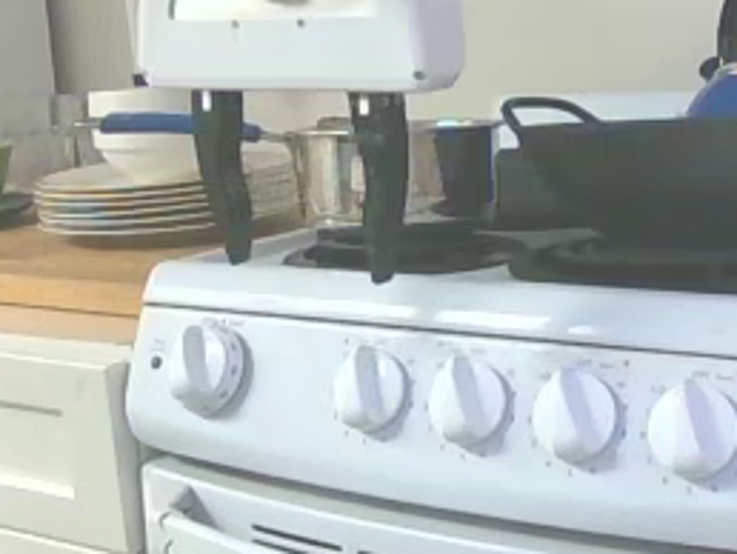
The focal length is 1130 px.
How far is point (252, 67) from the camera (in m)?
0.599
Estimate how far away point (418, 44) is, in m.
0.542
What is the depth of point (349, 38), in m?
0.565
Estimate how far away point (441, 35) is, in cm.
55.1
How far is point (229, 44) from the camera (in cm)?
60.5
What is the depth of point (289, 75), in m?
0.588
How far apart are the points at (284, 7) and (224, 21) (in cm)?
4.1
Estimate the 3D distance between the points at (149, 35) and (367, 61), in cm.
15.1
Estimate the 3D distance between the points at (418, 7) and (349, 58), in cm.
5.1
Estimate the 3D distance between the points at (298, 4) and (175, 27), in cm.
8.7
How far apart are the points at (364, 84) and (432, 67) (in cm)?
4.1
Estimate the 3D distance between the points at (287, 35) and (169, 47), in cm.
8.5
